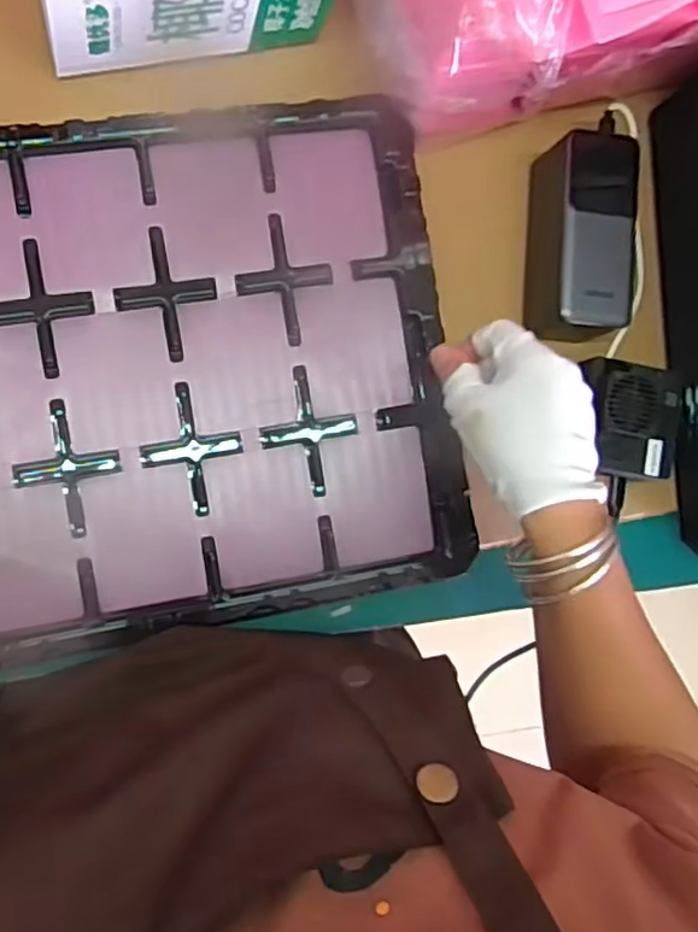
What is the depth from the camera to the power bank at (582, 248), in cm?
49.8
